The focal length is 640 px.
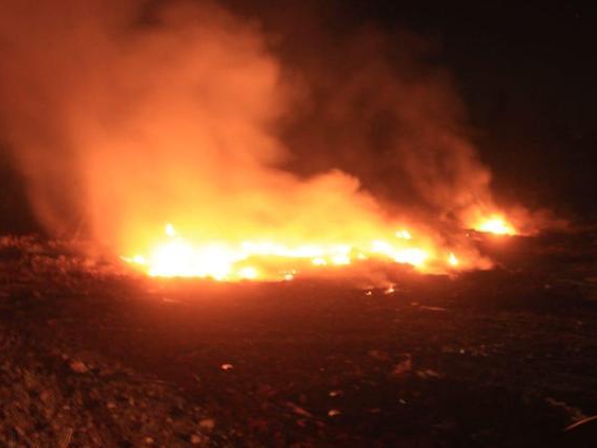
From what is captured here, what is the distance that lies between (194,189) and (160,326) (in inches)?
273

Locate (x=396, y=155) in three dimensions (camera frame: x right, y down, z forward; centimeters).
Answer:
(467, -327, 3028)

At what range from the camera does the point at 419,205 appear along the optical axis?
80.3ft

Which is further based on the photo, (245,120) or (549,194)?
(549,194)

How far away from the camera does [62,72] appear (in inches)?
494

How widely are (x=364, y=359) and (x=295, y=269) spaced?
513cm

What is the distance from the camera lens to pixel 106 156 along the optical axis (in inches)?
520

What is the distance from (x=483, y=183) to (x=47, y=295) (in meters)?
21.9

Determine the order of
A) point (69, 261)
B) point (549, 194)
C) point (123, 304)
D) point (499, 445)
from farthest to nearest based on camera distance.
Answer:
point (549, 194) → point (69, 261) → point (123, 304) → point (499, 445)

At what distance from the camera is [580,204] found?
2392 cm

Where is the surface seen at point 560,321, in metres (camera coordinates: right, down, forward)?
(3.67, 1.36, 8.75)

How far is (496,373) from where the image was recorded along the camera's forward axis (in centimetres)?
641

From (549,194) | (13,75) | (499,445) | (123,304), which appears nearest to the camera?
(499,445)

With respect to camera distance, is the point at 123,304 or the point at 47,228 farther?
the point at 47,228

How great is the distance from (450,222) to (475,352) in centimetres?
1421

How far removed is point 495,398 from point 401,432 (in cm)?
121

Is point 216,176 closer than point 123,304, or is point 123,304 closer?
point 123,304

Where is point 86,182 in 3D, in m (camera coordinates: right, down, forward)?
(-4.33, -0.86, 13.33)

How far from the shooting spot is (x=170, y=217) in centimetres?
1346

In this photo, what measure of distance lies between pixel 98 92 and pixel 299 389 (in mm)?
9106

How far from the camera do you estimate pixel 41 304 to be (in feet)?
25.4

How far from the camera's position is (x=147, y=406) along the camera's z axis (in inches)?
194

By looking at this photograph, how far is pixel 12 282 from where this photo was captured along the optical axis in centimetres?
844
